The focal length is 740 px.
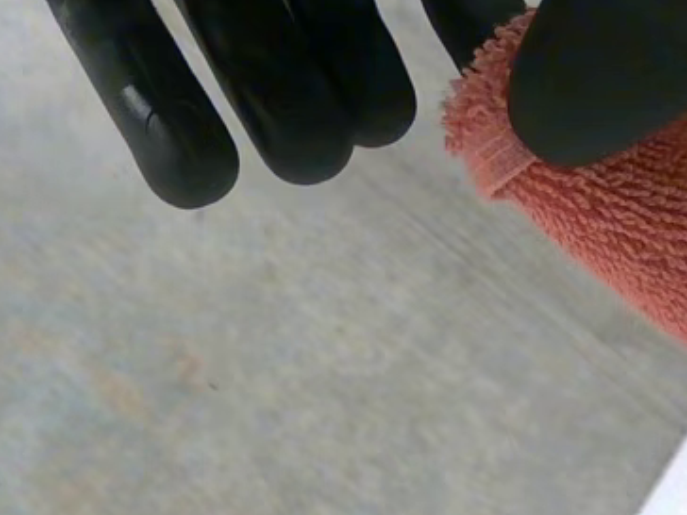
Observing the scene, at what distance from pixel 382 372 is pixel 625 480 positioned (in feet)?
0.804

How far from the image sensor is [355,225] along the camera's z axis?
2.328 ft

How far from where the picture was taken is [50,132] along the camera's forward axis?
0.712 meters

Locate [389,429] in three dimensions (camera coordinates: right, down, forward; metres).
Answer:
(0.043, 0.154, 0.687)

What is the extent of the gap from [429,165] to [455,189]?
0.116 feet

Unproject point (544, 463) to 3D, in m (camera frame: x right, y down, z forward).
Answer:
(0.184, 0.187, 0.687)

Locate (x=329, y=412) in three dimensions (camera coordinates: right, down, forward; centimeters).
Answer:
(-1.2, 13.8, 68.7)

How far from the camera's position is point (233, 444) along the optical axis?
681 mm

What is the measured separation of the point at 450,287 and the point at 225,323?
0.211 meters

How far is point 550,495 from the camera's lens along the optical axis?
68.4 cm

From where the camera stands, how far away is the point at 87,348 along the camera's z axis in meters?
0.689

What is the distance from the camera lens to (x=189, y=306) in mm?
695

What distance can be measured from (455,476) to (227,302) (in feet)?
0.854

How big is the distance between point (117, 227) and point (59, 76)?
16.2 centimetres

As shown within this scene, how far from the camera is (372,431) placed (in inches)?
27.02

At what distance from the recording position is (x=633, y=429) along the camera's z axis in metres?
0.693

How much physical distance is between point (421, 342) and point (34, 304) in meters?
0.353

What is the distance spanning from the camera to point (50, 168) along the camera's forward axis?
708mm
